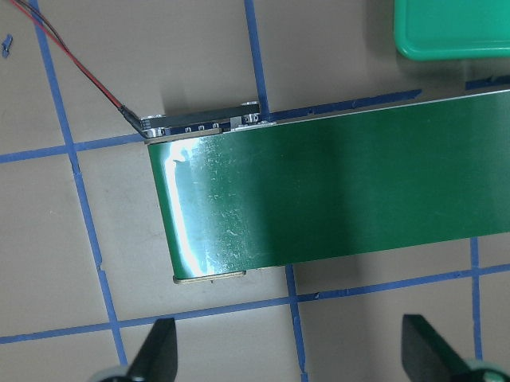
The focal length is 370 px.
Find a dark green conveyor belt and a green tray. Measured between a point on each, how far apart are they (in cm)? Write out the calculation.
Dark green conveyor belt: pixel (415, 174), depth ≈ 38.3 cm
Green tray: pixel (434, 29), depth ≈ 42.1 cm
Gap across the image ≈ 17.2 cm
Depth gap = 42.1 - 38.3 = 3.8 cm
Total distance = √(gap across the image² + depth gap²) = √(17.2² + 3.8²) = 17.6 cm
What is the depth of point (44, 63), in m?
0.427
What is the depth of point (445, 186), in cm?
38.6
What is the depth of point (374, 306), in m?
0.490
